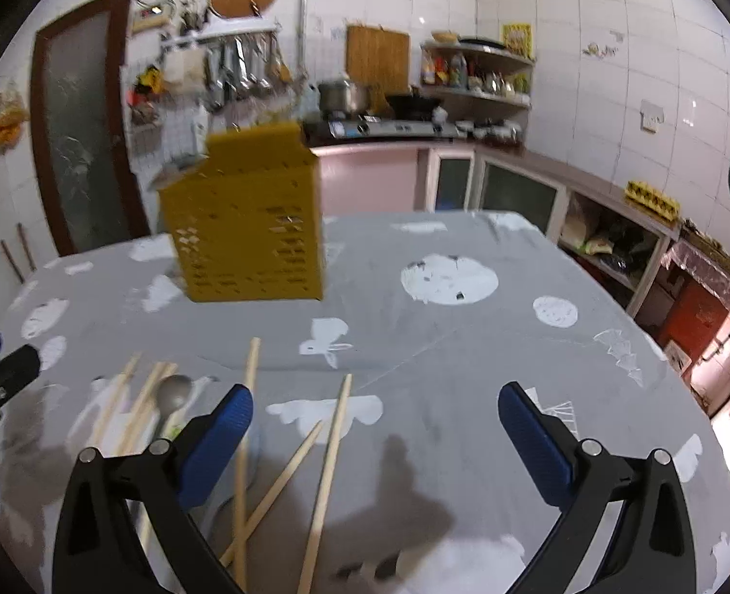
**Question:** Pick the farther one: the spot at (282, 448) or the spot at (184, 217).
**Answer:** the spot at (184, 217)

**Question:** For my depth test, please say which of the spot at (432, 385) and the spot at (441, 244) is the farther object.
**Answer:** the spot at (441, 244)

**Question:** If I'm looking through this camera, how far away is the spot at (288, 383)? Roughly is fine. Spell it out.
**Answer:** twenty-one centimetres

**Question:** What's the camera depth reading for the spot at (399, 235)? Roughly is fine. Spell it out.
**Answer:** forty centimetres

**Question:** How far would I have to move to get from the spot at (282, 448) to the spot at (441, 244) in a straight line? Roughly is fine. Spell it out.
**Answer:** thirty-one centimetres

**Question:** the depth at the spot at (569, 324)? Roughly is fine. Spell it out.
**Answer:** twenty-six centimetres

